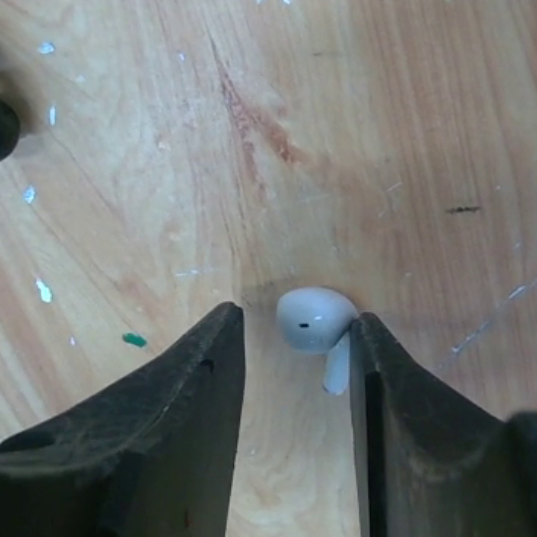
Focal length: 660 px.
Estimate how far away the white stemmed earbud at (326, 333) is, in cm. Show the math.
True size: about 1.7 cm
Edge pixels: (303, 352), (356, 309)
Size in the image = sqrt((356 - 303)^2 + (352 - 309)^2) = 68 px
Distance = focal length * true size / size in the image = 660 * 1.7 / 68 = 16.5 cm
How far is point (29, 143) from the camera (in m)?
0.14
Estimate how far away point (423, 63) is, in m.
0.12
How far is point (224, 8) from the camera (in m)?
0.12
